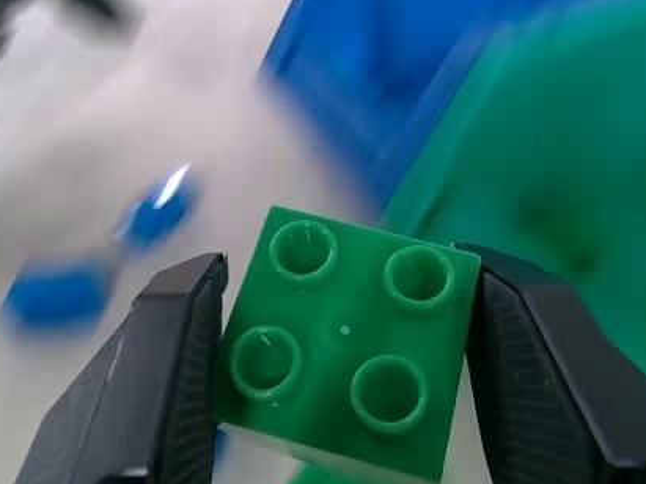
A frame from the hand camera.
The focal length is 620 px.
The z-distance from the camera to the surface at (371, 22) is 277 millimetres.
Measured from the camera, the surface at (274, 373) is 83 millimetres away.
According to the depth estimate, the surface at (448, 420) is 78 millimetres from the camera.
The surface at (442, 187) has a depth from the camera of 174 millimetres.
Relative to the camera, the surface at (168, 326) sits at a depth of 73 millimetres.
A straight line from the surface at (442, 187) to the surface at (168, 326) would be 116 millimetres long.
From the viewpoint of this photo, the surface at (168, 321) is 74 millimetres away.
